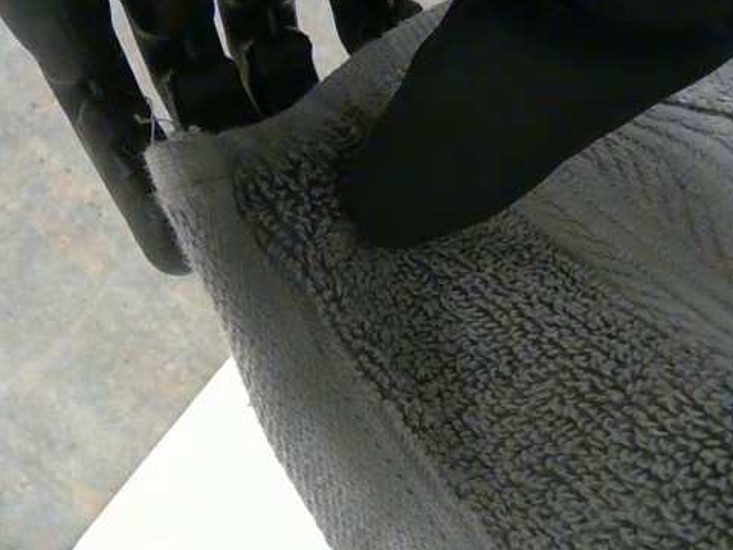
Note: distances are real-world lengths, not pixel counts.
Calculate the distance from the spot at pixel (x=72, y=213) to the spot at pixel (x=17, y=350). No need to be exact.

Approx. 12 centimeters

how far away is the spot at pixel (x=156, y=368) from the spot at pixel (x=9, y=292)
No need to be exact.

Approx. 13 centimeters

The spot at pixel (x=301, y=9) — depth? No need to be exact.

Approx. 51 centimeters

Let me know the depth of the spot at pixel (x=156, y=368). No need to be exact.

Approx. 52 centimeters

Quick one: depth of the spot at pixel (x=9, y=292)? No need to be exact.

Approx. 47 centimeters

